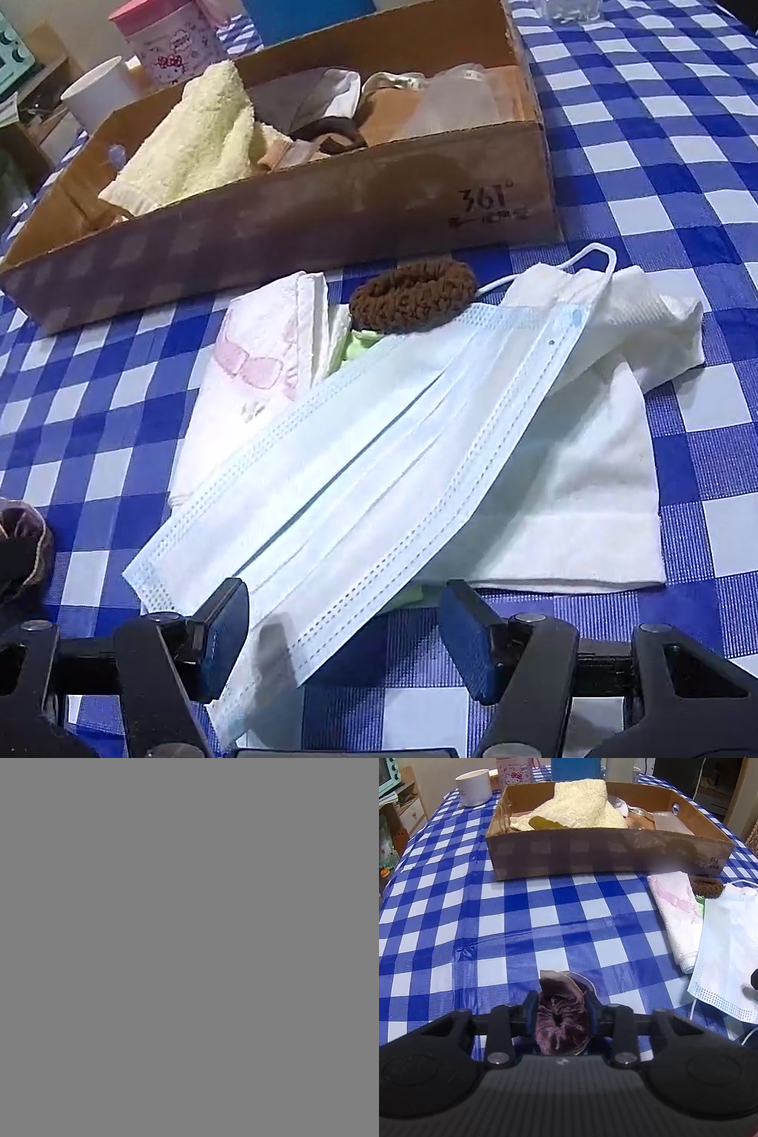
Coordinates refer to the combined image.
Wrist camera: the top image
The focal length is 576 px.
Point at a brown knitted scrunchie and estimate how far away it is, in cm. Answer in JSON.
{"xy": [413, 295], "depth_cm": 23.2}
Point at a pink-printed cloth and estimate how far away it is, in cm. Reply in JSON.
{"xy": [260, 360], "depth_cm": 24.0}
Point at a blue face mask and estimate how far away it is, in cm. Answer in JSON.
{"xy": [383, 428], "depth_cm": 20.5}
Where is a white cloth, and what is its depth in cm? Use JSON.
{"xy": [574, 491], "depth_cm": 17.6}
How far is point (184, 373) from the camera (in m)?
0.28
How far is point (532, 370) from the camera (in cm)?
17.0
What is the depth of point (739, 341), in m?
0.19
